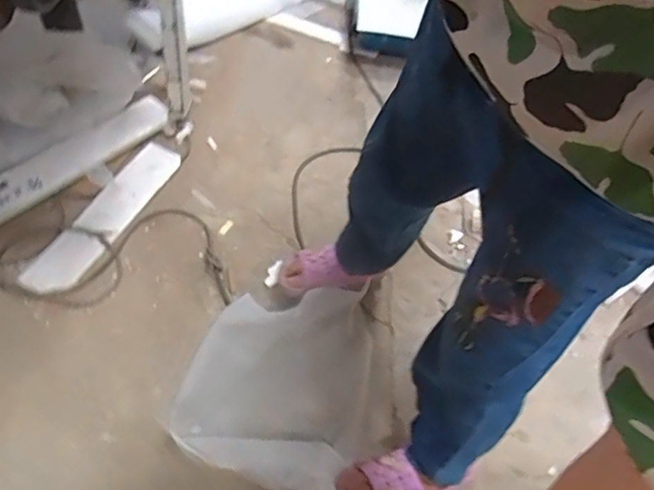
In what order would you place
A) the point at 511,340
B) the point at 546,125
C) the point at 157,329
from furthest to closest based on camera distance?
the point at 157,329
the point at 511,340
the point at 546,125

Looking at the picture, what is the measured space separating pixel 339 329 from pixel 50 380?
0.574 m

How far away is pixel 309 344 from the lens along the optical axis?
1.122 m

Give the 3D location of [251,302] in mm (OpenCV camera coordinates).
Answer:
(-156, 118, 1127)

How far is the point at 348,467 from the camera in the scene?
0.983 metres

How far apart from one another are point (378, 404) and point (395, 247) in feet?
1.011

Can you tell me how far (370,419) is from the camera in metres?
1.060

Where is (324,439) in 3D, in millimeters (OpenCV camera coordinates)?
(-6, 352, 1011)

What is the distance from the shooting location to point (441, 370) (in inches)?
27.02

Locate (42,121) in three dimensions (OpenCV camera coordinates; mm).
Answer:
(-695, -302, 1313)

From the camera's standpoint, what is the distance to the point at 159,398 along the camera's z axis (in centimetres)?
104.4

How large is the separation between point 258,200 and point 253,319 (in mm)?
427

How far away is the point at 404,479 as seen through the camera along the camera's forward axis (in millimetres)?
943

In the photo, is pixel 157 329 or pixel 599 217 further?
pixel 157 329

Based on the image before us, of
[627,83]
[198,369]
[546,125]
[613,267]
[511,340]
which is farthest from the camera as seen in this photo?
[198,369]

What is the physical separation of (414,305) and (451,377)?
1.905 ft

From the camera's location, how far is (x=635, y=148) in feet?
0.806

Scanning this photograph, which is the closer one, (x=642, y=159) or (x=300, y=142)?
(x=642, y=159)

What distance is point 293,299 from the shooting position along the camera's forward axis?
1199 millimetres

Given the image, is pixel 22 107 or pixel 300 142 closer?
pixel 22 107

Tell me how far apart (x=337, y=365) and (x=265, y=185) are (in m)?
0.570

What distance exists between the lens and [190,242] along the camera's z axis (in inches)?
50.87

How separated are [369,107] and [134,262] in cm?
85.4
